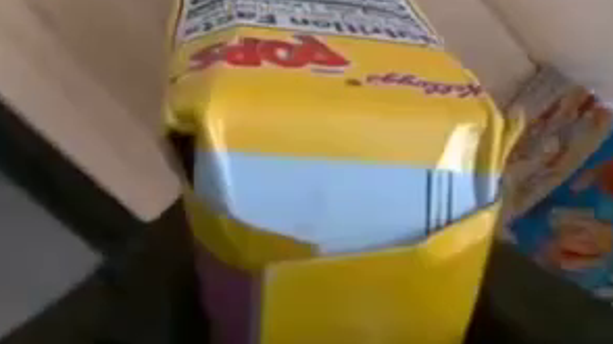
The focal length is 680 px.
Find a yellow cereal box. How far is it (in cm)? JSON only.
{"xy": [336, 126], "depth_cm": 6.5}
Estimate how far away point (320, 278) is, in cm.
6.5
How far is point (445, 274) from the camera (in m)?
0.066
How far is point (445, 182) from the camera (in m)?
0.066
